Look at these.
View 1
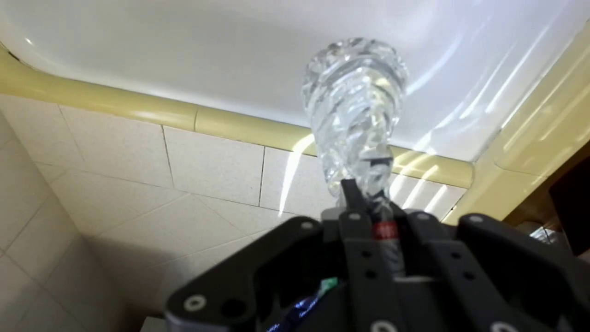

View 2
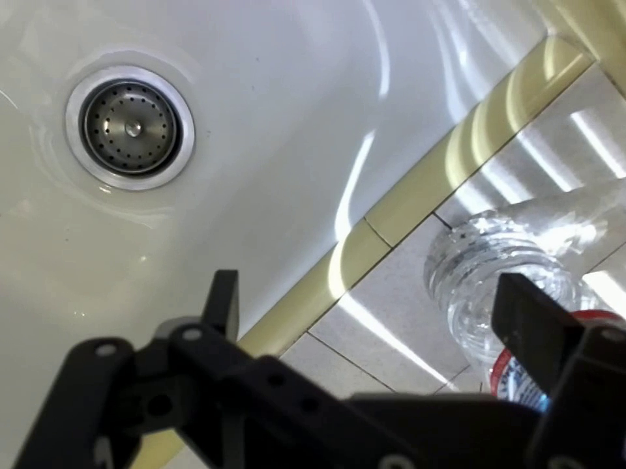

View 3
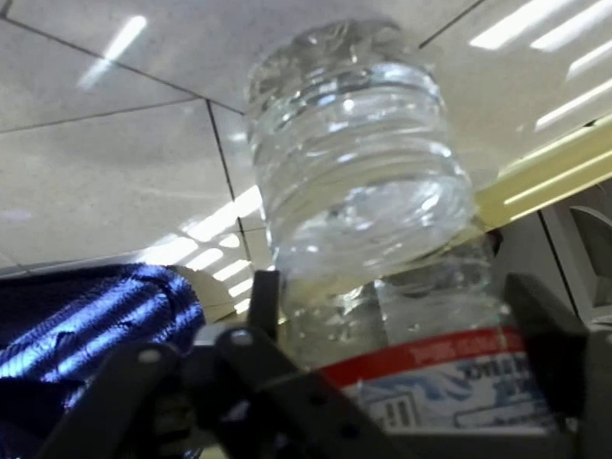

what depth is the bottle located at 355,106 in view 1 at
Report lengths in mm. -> About 164 millimetres.
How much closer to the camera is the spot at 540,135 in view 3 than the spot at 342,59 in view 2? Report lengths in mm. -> 120 millimetres.
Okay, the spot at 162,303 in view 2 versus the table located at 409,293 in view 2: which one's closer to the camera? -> The table located at 409,293 in view 2.
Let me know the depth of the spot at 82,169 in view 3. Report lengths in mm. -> About 212 millimetres.
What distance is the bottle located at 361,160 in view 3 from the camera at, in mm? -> About 154 millimetres.
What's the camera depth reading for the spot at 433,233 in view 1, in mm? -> About 116 millimetres.
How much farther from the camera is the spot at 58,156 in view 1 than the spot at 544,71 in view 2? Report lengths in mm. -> 166 millimetres.
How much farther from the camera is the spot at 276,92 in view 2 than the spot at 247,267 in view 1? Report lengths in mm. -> 304 millimetres.
